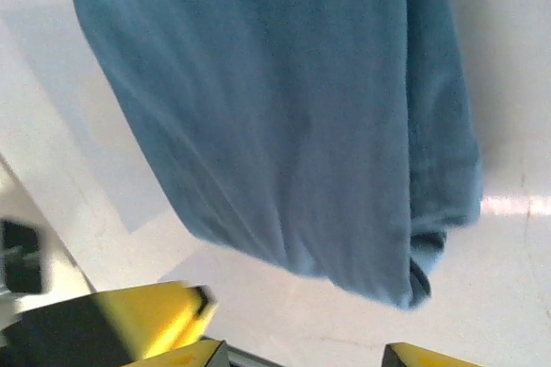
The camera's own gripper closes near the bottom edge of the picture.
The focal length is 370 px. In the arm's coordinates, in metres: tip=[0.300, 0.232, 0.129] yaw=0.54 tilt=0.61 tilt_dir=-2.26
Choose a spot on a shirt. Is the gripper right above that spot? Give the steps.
Shirt: at (292, 141)
Spot straight below the gripper: (422, 199)
Error right in the image: about -0.065 m
Error up in the image: about 0.009 m
Image right, in the arm's axes = (cos(yaw), sin(yaw)) = (cos(0.54), sin(0.54)) = (0.858, 0.514)
Image up, in the arm's axes = (-sin(yaw), cos(yaw)) = (-0.514, 0.858)
Move = error right * image right + error up * image up = -0.065 * (0.858, 0.514) + 0.009 * (-0.514, 0.858) = (-0.060, -0.026) m
Goal = tip + move = (0.300, 0.232) + (-0.060, -0.026) = (0.240, 0.206) m
Distance to move = sqrt((-0.060)^2 + (-0.026)^2) = 0.065 m
Lined up (within 0.02 m)? 0.065 >= 0.02, so no
